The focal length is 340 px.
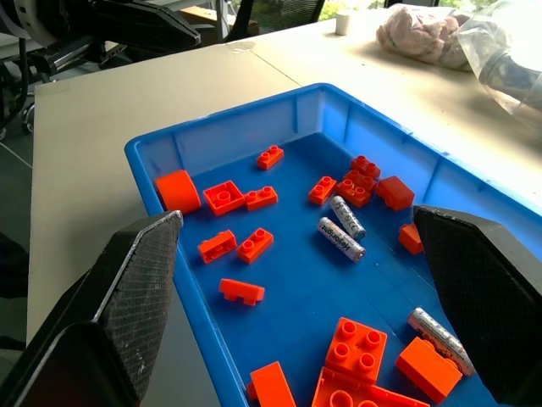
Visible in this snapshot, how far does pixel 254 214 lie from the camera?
0.309m

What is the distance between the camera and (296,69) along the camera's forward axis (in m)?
0.567

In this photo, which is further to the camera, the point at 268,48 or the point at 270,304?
the point at 268,48

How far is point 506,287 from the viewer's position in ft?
0.204

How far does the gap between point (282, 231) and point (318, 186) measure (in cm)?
5.7

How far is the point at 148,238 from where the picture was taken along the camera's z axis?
0.247 ft

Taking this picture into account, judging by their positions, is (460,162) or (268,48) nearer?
(460,162)

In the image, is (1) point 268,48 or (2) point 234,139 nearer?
(2) point 234,139

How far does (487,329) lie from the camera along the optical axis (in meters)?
0.067

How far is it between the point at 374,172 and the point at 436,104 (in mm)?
193

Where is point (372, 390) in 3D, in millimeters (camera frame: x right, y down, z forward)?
(57, 103, 182)

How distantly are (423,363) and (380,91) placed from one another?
0.391m

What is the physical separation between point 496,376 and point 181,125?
1.004 feet

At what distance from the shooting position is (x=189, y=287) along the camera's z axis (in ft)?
0.587

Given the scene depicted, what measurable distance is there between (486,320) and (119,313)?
0.235 ft

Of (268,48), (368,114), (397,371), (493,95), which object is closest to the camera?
(397,371)

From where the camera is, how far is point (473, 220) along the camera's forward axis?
74 millimetres

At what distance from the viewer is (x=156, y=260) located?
7.9 cm

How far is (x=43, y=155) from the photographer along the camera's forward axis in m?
0.409

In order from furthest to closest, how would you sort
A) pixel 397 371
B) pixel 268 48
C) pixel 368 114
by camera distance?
pixel 268 48, pixel 368 114, pixel 397 371

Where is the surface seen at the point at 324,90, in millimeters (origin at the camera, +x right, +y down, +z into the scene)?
(62, -122, 362)

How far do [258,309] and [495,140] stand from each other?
32.6cm

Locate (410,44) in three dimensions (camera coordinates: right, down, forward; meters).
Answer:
(0.231, -0.256, 0.539)
